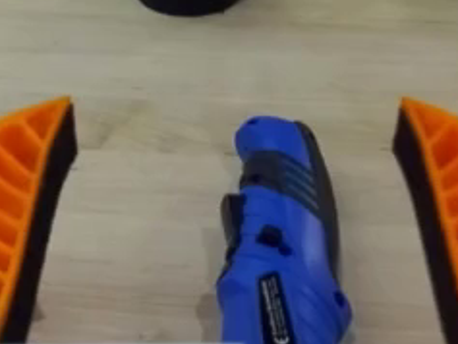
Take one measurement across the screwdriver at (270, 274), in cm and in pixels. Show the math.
Actual span ~ 5.1 cm
Opposite edges: (219, 274), (339, 274)
Span in the image = 339 - 219 = 120 px
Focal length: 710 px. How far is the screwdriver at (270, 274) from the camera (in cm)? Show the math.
Distance from the camera = focal length * actual span / span in the image = 710 * 5.1 / 120 = 30.2 cm
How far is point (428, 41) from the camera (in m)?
0.49
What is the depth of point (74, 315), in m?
0.32
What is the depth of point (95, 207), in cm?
37.2
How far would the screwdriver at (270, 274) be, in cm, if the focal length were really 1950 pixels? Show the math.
Distance from the camera = focal length * actual span / span in the image = 1950 * 5.1 / 120 = 82.9 cm
